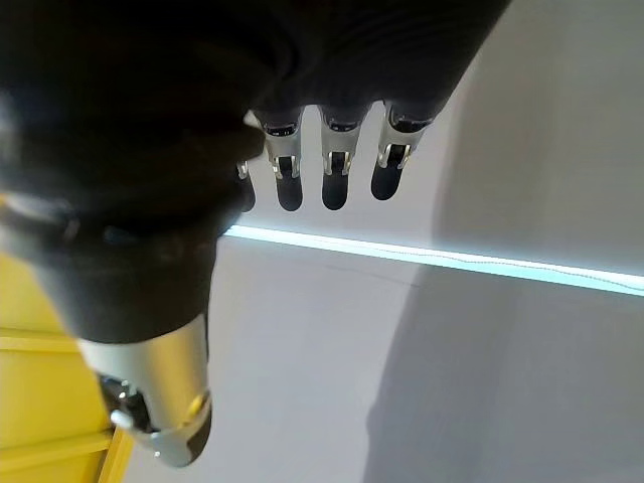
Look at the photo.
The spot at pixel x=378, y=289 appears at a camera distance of 20.6 inches.
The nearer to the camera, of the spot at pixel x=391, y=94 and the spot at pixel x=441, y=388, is the spot at pixel x=391, y=94.
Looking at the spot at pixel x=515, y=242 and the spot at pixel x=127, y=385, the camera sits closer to the spot at pixel x=127, y=385.
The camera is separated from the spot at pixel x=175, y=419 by 2.9 inches.
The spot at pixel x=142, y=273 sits 2.1 inches from the camera.
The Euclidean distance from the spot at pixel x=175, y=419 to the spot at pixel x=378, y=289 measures 18.7 inches.
